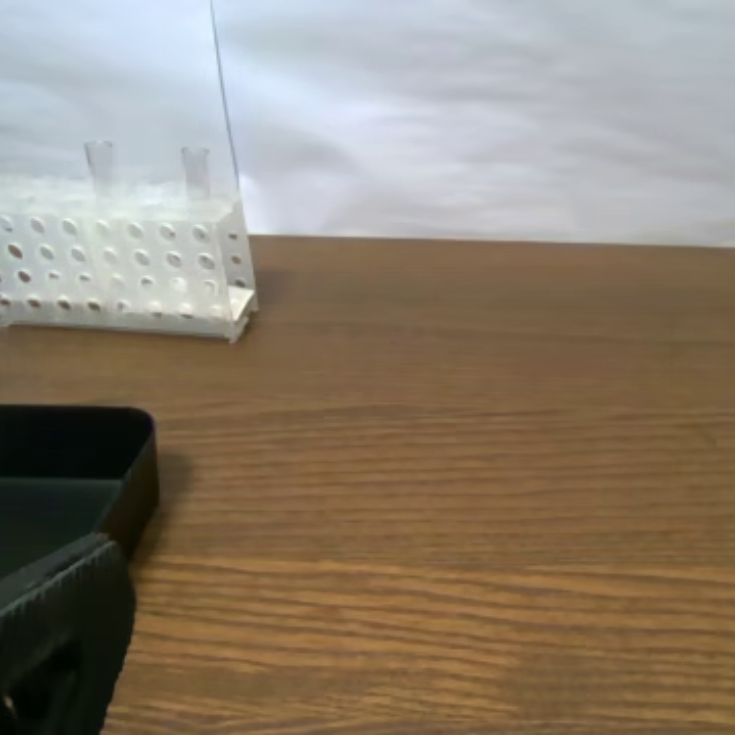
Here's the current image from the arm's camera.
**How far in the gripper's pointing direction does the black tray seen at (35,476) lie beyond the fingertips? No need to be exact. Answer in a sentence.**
Only counting the approach direction, the black tray is forward of the fingertip plane by 201 millimetres.

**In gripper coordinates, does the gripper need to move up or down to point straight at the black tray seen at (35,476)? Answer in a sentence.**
In the tool frame, pointing straight at the black tray seen at (35,476) requires the gripper to move down.

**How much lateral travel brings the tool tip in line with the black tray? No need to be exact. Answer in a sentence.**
The left/right displacement of the black tray relative to the tool tip is 220 millimetres left.

